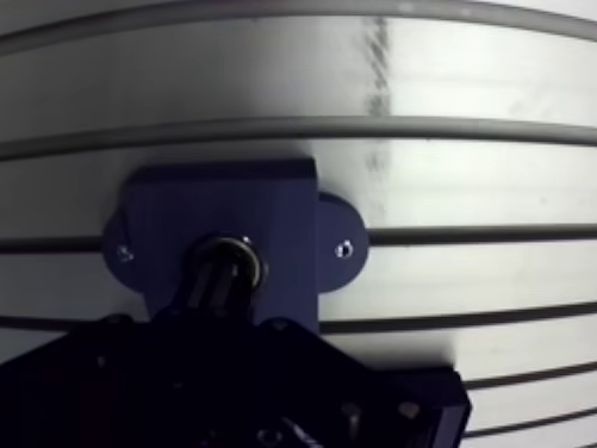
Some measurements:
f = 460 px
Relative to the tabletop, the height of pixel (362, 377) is 10.0 cm.
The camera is 18.0 cm above the tabletop.
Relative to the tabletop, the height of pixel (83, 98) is 0.0 cm.
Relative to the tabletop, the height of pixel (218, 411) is 11.6 cm.
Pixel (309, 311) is 2.4 cm above the tabletop.
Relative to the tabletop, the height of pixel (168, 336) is 8.8 cm.
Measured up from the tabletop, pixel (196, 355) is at 9.5 cm.
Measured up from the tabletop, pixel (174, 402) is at 11.4 cm.
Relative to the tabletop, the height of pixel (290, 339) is 8.4 cm.
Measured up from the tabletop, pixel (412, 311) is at 0.0 cm.
